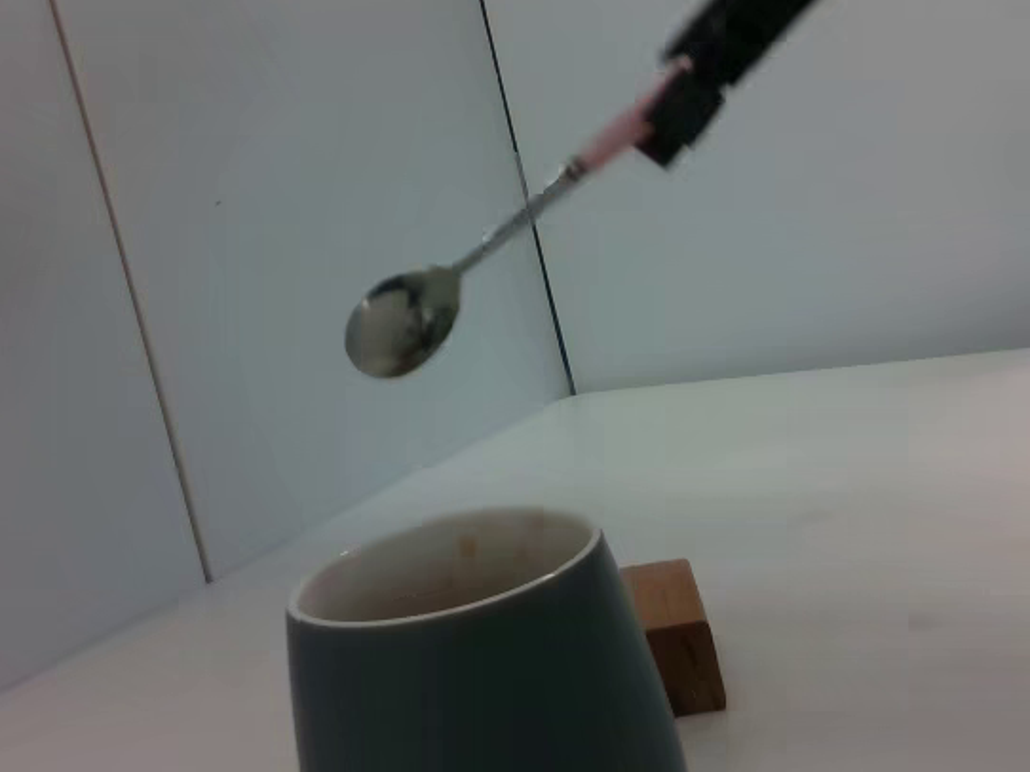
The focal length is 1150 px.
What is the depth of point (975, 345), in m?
0.80
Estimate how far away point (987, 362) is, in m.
0.74
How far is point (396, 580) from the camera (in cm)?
30.9
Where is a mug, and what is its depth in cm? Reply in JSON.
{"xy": [474, 639], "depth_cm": 24.6}
